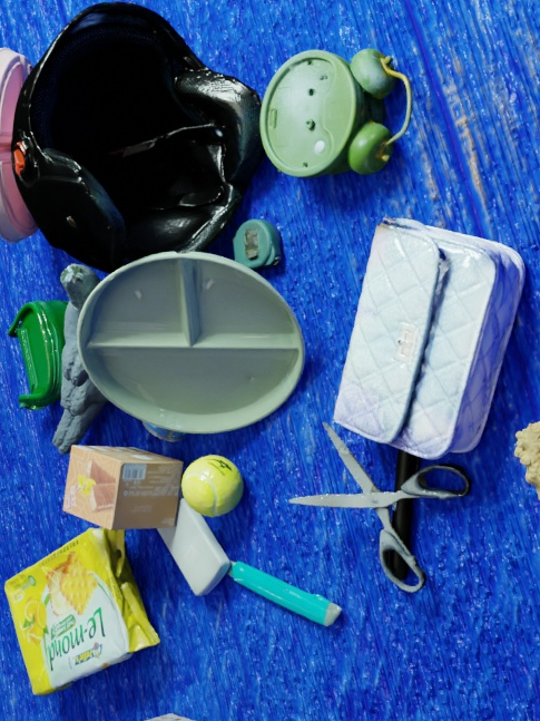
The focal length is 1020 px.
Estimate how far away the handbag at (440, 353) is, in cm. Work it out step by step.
Edge pixels: (457, 232), (402, 451)
Physical size across the line of sight ≈ 19.7 cm
Size in pixels = sqrt((457 - 402)^2 + (451 - 232)^2) = 226 px
Depth = focal length * physical size / size in pixels = 1020 * 19.7 / 226 = 88.9 cm
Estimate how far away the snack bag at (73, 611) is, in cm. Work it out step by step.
Edge pixels: (59, 547), (100, 670)
Physical size across the line of sight ≈ 16.2 cm
Size in pixels = sqrt((100 - 59)^2 + (670 - 547)^2) = 130 px
Depth = focal length * physical size / size in pixels = 1020 * 16.2 / 130 = 127.1 cm
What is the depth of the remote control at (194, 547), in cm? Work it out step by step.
Edge pixels: (179, 500), (225, 575)
Physical size across the line of sight ≈ 9.9 cm
Size in pixels = sqrt((225 - 179)^2 + (575 - 500)^2) = 88 px
Depth = focal length * physical size / size in pixels = 1020 * 9.9 / 88 = 114.8 cm
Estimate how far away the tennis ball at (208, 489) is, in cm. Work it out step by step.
Edge pixels: (180, 485), (244, 485)
Physical size across the line of sight ≈ 6.8 cm
Size in pixels = 244 - 180 = 64 px
Depth = focal length * physical size / size in pixels = 1020 * 6.8 / 64 = 108.4 cm
